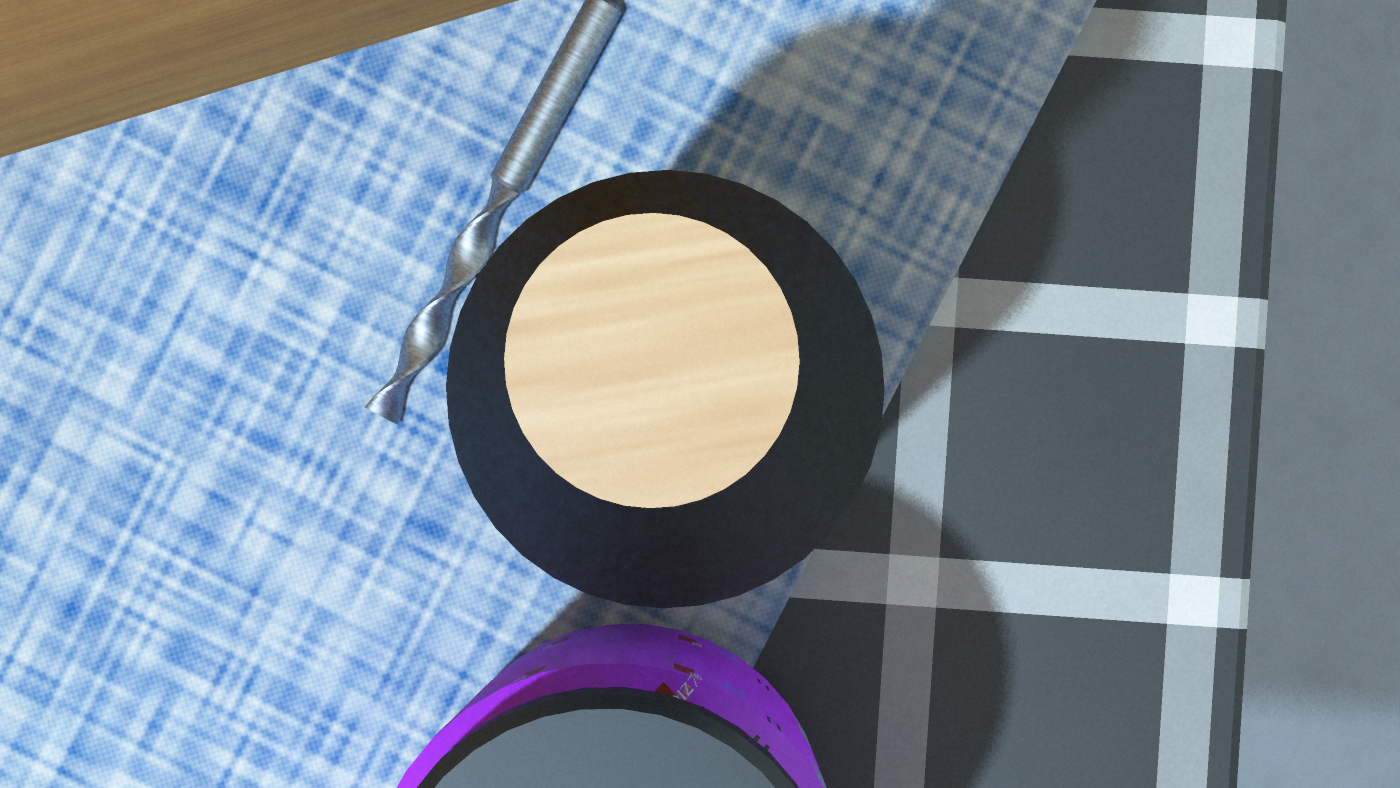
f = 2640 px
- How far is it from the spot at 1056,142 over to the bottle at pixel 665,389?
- 250 millimetres
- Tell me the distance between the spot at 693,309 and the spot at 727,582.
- 92 millimetres
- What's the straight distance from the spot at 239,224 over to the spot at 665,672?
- 155 millimetres
